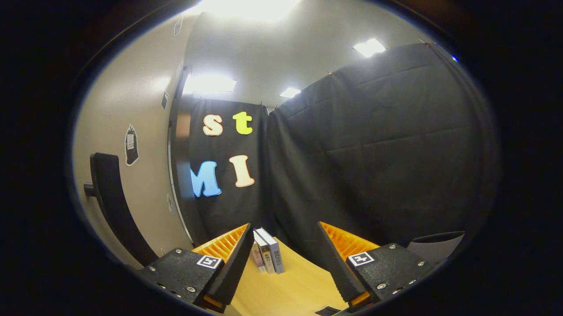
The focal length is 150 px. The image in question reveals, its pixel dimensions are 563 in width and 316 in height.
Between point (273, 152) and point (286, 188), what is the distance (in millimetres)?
414

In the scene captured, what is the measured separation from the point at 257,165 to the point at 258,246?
977mm

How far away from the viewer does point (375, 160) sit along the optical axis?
1.940 feet

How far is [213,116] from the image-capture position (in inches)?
51.24

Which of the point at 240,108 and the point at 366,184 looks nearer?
the point at 366,184

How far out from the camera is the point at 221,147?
4.135ft

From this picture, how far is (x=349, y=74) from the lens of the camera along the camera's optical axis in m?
0.68

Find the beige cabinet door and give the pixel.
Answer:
(132,132)

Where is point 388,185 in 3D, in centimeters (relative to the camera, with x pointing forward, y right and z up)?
(52.8, 49.3, -14.3)

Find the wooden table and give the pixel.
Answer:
(291, 287)

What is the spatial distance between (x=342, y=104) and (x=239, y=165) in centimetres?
101.6

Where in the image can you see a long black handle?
(112, 197)

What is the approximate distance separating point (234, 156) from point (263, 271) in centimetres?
108.8

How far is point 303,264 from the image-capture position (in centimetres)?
53.7

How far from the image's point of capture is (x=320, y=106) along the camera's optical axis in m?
0.90

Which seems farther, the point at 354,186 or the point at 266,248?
the point at 354,186

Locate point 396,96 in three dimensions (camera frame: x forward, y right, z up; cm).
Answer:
(46.6, 54.3, 35.3)

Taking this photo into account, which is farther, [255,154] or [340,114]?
[255,154]

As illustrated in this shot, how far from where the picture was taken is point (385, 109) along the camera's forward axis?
0.53 meters

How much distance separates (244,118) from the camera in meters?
1.50
